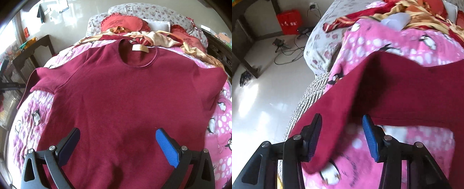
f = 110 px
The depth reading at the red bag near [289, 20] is 922 mm.
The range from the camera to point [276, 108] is 740 mm.
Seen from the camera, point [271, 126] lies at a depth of 681 mm.
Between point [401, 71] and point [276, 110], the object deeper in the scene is point [276, 110].
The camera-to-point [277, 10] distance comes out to 837 mm.
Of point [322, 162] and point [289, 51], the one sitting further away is point [289, 51].
